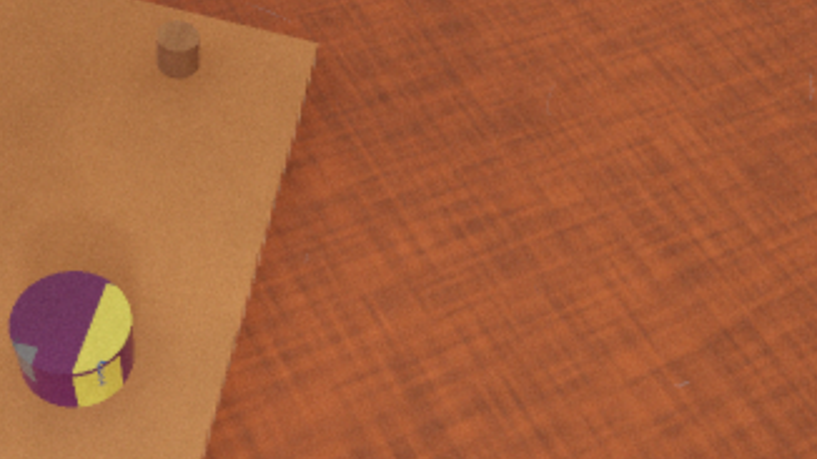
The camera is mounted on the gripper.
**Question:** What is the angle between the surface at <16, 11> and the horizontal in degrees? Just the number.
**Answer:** 0

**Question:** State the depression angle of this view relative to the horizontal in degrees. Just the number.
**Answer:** 53

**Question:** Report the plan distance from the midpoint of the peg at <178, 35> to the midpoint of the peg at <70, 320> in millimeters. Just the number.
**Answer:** 102

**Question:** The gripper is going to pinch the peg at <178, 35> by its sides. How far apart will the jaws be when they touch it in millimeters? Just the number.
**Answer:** 13

